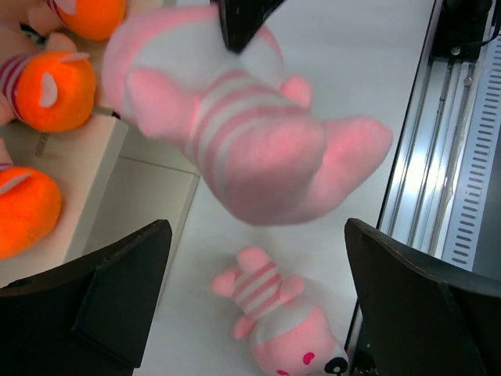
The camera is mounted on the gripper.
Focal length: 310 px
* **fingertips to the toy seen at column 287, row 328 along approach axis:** 3cm
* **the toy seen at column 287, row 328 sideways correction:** Right: 4cm
